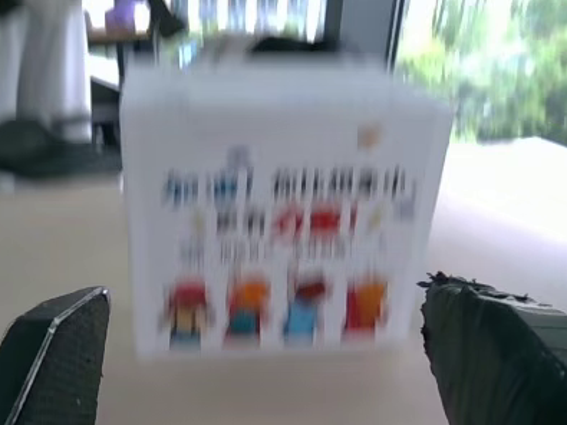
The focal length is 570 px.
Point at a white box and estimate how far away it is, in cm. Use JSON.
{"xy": [282, 178], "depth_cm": 26.3}
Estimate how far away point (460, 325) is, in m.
0.089
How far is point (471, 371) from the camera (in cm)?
8.5
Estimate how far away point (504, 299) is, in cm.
8.0
